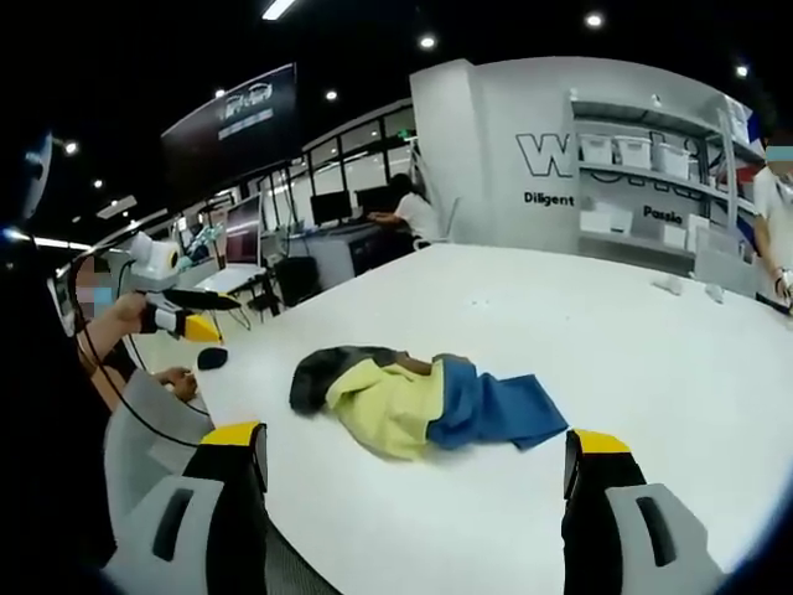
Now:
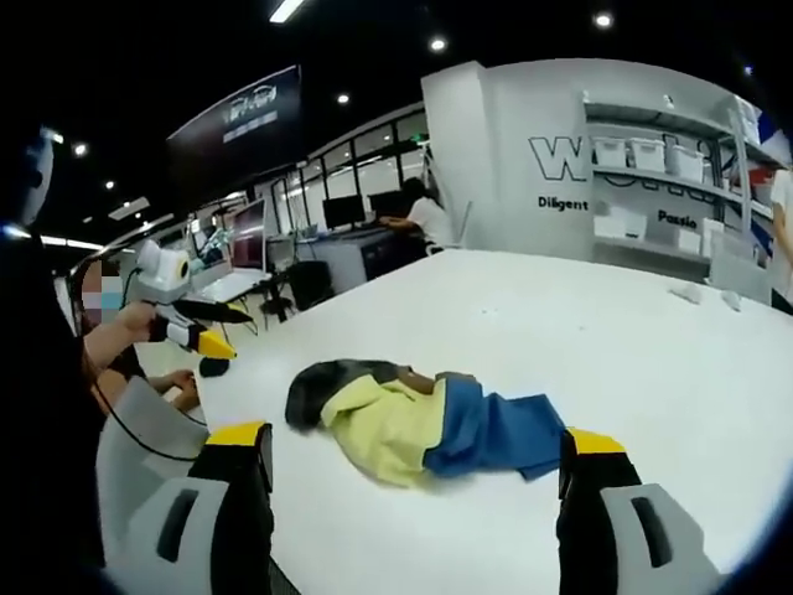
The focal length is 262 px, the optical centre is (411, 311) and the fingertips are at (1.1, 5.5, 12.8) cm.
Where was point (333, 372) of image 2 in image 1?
[335, 358]
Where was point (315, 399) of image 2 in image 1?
[319, 383]
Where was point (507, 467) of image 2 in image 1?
[502, 439]
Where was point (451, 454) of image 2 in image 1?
[452, 425]
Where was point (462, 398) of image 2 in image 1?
[459, 377]
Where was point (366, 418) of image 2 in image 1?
[369, 398]
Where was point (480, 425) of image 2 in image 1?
[476, 401]
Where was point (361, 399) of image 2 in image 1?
[363, 382]
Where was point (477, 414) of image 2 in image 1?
[473, 392]
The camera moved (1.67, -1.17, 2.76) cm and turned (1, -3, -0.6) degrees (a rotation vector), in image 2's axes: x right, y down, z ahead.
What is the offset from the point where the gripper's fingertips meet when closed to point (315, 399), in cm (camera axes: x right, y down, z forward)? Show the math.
Match in image 1: (319, 383)
Lens distortion: too large to triangulate
Depth ≈ 32.4 cm
Right of the camera ≈ -13.0 cm
Down from the camera ≈ 12.0 cm
From the fingertips = (right, down, depth) − fingertips = (-13.0, 12.0, 32.4) − (1.1, 5.5, 12.8) = (-14.1, 6.5, 19.6) cm
Would the fingertips close on that exact spot? no
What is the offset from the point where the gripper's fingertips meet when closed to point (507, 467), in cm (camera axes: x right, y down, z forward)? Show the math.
Match in image 1: (502, 439)
Lens distortion: too large to triangulate
Depth ≈ 23.4 cm
Right of the camera ≈ 10.4 cm
Down from the camera ≈ 17.0 cm
From the fingertips = (right, down, depth) − fingertips = (10.4, 17.0, 23.4) − (1.1, 5.5, 12.8) = (9.3, 11.5, 10.6) cm
Would the fingertips close on that exact spot? no
